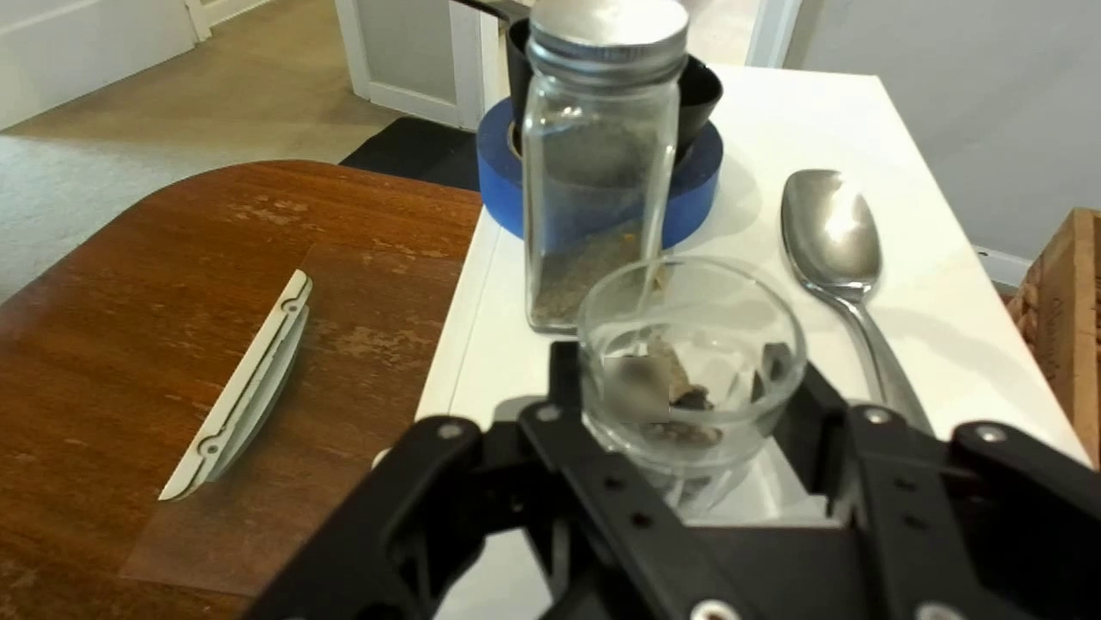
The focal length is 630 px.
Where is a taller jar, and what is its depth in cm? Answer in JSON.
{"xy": [605, 44], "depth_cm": 15.4}
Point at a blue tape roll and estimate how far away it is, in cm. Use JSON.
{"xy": [693, 182], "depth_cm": 25.2}
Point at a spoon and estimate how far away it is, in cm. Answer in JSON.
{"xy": [827, 225], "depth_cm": 24.7}
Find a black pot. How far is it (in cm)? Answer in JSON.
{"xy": [701, 87], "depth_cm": 24.9}
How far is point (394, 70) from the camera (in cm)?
227.5
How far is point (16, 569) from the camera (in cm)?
36.2
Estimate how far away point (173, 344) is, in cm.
48.3
